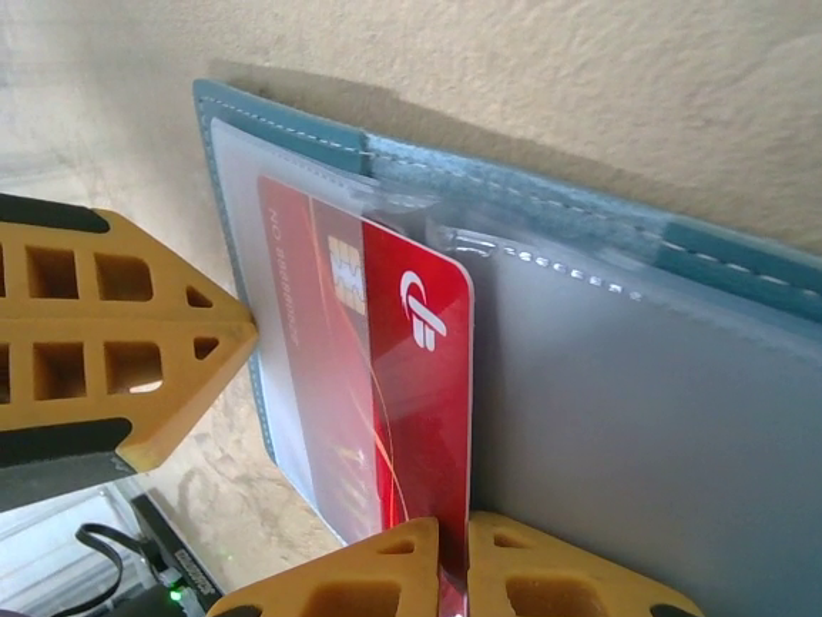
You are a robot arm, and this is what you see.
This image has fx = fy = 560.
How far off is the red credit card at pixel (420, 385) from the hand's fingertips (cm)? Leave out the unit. 3.0
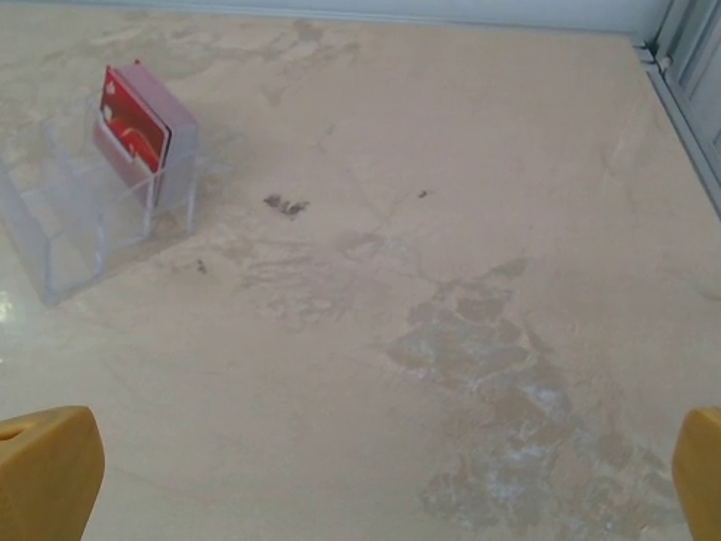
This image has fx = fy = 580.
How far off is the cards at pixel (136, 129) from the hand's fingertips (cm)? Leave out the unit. 31.6
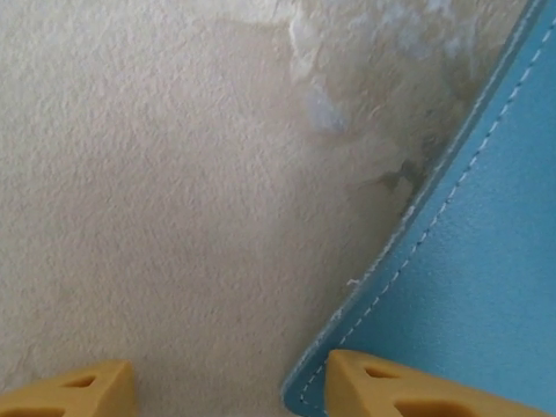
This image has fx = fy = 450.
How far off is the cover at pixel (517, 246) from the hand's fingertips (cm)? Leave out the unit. 6.3
